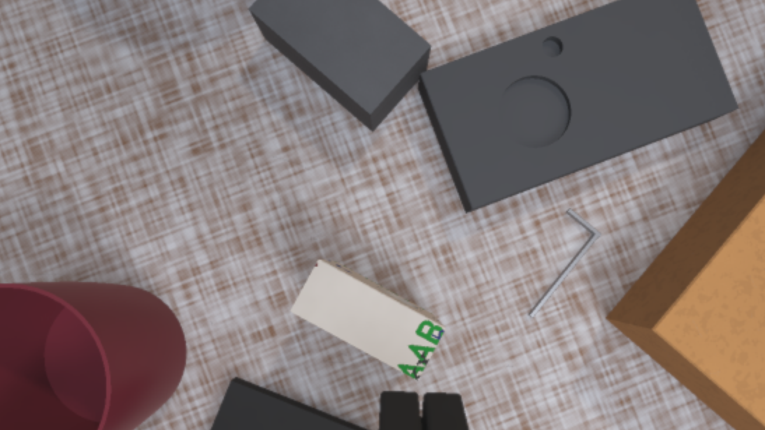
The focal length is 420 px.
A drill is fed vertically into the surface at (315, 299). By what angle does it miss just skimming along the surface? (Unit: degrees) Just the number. 90
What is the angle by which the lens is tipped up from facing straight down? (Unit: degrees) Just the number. 7
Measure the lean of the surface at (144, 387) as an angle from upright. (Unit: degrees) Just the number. 2
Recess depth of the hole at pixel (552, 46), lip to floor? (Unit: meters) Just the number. 0.004
